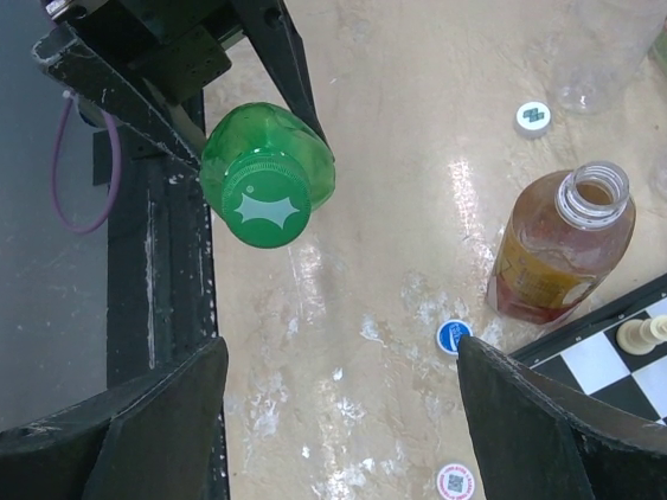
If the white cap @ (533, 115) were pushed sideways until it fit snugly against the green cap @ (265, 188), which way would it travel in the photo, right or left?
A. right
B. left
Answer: B.
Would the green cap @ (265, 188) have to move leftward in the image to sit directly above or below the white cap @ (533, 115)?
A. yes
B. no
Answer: B.
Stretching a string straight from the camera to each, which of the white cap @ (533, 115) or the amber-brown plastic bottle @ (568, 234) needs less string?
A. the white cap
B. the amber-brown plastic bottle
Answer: B.
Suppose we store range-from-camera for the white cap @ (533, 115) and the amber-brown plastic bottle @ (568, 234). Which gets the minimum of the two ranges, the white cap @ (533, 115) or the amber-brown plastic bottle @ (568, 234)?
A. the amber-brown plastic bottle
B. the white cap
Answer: A.
